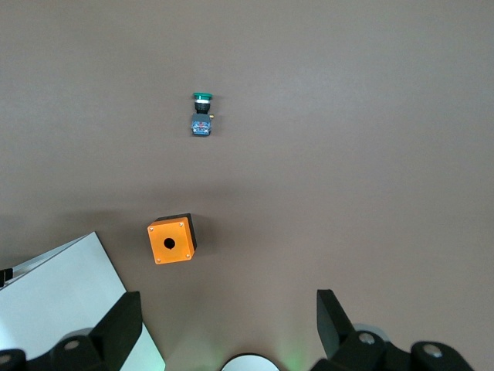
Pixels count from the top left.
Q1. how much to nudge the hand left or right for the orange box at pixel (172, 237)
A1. left 13.1 centimeters

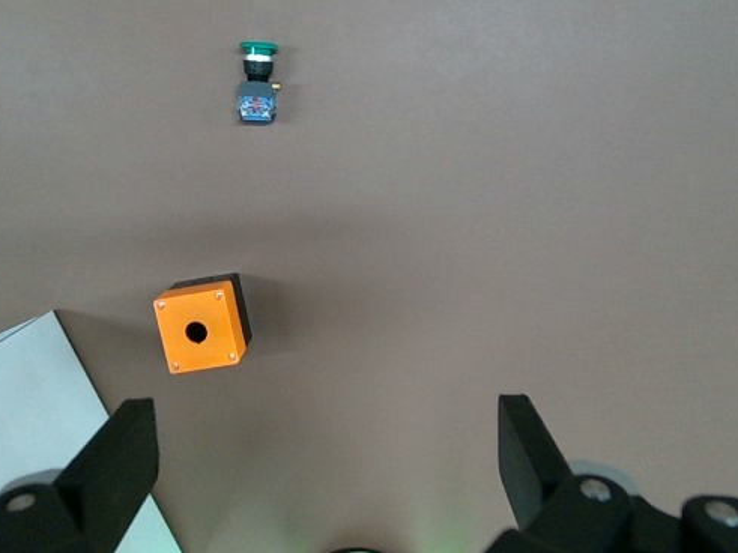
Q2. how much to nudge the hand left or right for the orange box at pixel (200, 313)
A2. left 14.7 centimeters

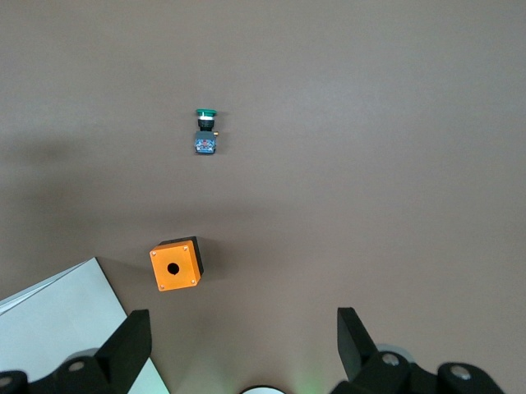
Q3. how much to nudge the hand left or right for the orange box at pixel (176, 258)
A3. left 14.4 centimeters

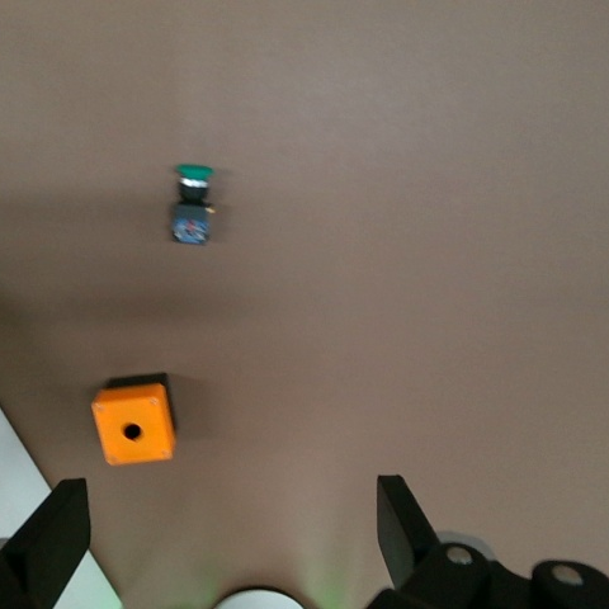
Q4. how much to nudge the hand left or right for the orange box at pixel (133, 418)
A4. left 12.9 centimeters

